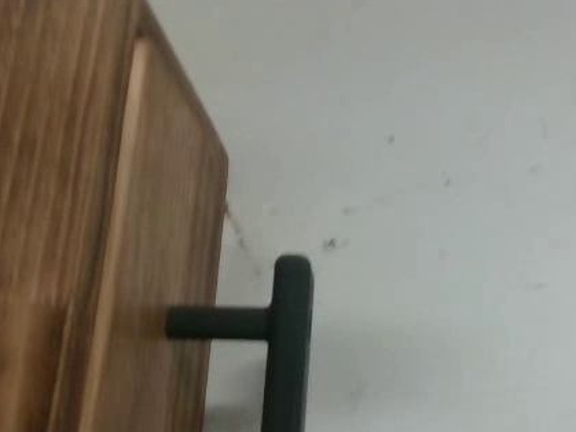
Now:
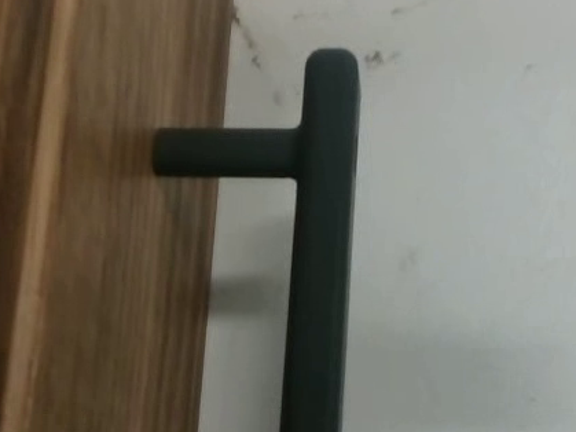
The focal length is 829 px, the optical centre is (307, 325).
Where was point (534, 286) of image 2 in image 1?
[446, 415]
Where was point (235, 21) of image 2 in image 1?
[227, 213]
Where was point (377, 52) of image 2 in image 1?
[332, 239]
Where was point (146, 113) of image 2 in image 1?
[163, 297]
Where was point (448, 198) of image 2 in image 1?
[383, 348]
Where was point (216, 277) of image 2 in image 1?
[208, 409]
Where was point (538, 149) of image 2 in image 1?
[448, 313]
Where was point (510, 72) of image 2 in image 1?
[428, 256]
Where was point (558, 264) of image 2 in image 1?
[464, 399]
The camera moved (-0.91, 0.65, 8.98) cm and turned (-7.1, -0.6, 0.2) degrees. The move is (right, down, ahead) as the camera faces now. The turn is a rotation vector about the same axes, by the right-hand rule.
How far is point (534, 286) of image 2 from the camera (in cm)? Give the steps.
In image 1: (446, 415)
Lens distortion: small
With the camera's turn undone = (446, 415) rotated by (7.1, 0.6, -0.2) degrees = (454, 311)
Parallax in x = 454 - 534 = -80 px
Pixels from centre = 454 - 307 = 147 px
Depth = (focal length * move right - pixels from centre * move ahead) / parallax = (829 * (-0.91) - 147 * 8.98) / (-80) = (-754.39 - 1320.06) / (-80) = -2074.45 / (-80) = 25.9 cm
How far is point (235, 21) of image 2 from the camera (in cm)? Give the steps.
In image 1: (227, 213)
Lens distortion: small
With the camera's turn undone = (227, 213) rotated by (7.1, 0.6, -0.2) degrees = (233, 106)
Parallax in y = 106 - 21 = 85 px
Pixels from centre = 106 - 325 = -219 px
Depth = (focal length * move down - pixels from centre * move ahead) / parallax = (829 * 0.65 - (-219) * 8.98) / 85 = (538.85 - (-1966.62)) / 85 = 2505.47 / 85 = 29.5 cm
